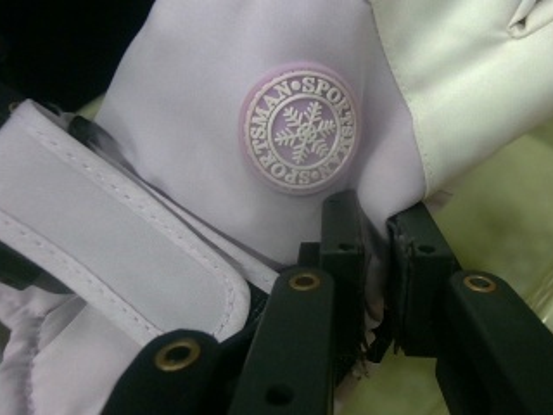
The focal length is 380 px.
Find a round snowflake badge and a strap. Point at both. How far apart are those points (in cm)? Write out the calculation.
Round snowflake badge: pixel (301, 128), depth ≈ 9.1 cm
Strap: pixel (104, 241), depth ≈ 8.5 cm
Difference across the image ≈ 5.2 cm
Depth difference = 9.1 - 8.5 = 0.6 cm
Total distance = √(difference across the image² + depth difference²) = √(5.2² + 0.6²) = 5.2 cm
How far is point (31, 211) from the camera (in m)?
0.10
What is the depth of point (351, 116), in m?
0.09
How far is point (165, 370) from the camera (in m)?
0.05
